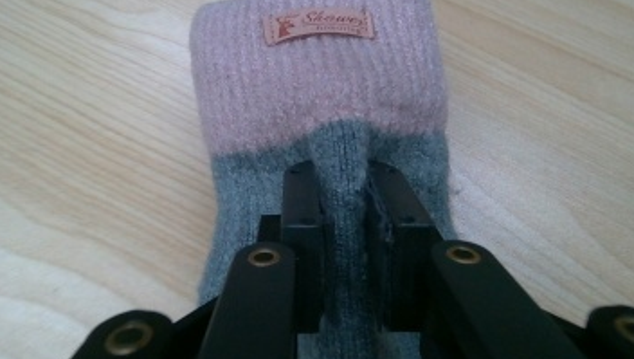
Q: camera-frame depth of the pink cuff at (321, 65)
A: Approximately 93 millimetres.
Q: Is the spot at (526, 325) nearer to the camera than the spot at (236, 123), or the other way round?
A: The spot at (526, 325), it seems.
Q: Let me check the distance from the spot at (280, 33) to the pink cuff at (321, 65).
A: Looks like 13 millimetres.
